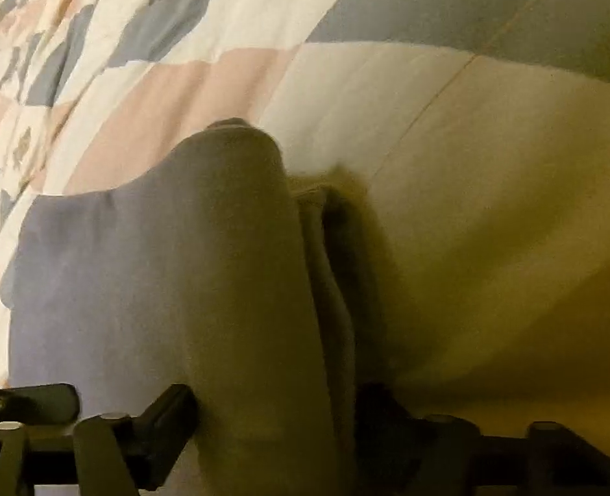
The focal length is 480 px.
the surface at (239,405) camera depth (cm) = 11
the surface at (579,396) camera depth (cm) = 10
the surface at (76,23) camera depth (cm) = 49
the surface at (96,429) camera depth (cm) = 8
